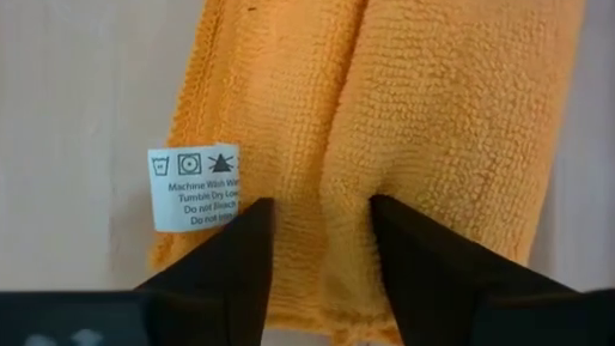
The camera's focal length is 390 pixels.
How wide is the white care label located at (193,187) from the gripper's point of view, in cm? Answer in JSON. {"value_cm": 2.5}
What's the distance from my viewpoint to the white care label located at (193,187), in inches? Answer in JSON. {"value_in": 4.4}
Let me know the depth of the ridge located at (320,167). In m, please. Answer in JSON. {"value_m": 0.113}
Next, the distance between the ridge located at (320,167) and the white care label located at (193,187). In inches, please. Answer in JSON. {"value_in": 1.5}
